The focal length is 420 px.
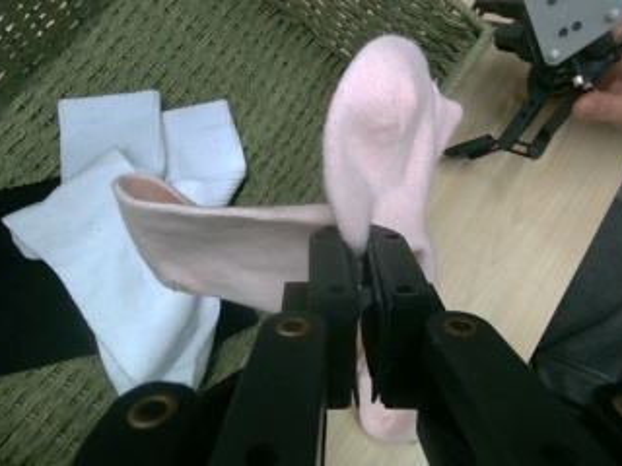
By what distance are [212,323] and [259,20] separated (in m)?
0.240

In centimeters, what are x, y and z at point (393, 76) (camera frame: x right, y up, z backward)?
(2.2, 4.1, -11.1)

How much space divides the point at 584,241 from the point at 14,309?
1.441 ft

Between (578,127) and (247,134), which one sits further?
(578,127)

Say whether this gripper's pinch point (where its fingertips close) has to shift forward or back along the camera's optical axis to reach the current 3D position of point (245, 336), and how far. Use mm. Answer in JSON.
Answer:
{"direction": "forward", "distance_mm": 184}

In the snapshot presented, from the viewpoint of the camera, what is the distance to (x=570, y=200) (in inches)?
14.64

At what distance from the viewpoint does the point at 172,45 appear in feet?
1.060

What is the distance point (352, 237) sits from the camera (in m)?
0.114

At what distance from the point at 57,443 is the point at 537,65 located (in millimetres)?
414

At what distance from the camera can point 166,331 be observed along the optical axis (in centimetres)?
26.1

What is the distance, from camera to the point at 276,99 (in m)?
0.332

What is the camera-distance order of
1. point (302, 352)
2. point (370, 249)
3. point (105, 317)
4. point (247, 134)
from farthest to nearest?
1. point (247, 134)
2. point (105, 317)
3. point (370, 249)
4. point (302, 352)

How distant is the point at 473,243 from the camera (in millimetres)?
349

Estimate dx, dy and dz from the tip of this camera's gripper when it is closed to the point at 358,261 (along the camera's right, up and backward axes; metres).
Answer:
(0.003, 0.000, -0.002)

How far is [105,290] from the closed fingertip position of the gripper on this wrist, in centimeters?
20.6

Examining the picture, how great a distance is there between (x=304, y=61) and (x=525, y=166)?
0.696 ft

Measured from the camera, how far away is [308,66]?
341mm

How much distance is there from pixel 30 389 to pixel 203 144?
0.652 feet

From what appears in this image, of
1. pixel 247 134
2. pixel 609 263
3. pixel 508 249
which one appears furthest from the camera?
pixel 609 263

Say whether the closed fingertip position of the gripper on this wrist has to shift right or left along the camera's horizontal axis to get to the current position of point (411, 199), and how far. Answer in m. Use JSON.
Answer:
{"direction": "right", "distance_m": 0.021}

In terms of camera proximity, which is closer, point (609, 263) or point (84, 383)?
point (84, 383)

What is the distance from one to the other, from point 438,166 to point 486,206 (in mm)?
55

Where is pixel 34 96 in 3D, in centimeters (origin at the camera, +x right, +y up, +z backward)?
(-19.7, 9.8, -29.9)

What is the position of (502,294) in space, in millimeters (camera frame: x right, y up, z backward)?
(159, -51, -347)

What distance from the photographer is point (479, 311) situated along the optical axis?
34.1cm

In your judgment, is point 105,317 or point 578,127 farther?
point 578,127

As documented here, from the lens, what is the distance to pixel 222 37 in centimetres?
33.2
